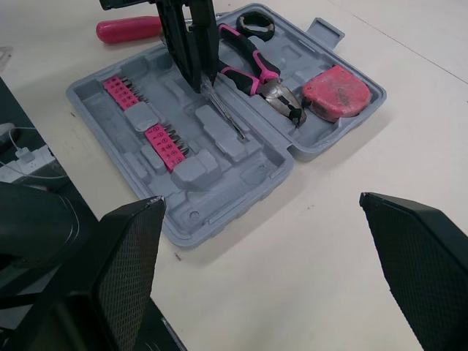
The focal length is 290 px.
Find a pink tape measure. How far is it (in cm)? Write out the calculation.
Position in the image: (338, 89)
Edge pixels: (312, 79), (359, 112)
Apparent span = sqrt((359 - 312)^2 + (112 - 79)^2) = 57 px
True span ≈ 5.8 cm
Depth = focal length * true span / apparent span = 290 * 5.8 / 57 = 29.5 cm
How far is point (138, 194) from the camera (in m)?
0.229
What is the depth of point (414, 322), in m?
0.074
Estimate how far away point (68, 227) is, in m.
0.381
